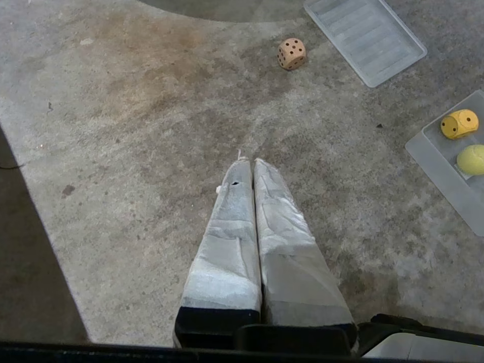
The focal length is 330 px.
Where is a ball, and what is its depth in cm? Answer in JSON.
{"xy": [476, 158], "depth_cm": 67.0}
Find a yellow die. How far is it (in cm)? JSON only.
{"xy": [460, 122], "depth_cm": 69.2}
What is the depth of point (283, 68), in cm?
75.6
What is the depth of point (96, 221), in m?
0.643
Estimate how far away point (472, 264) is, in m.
0.676
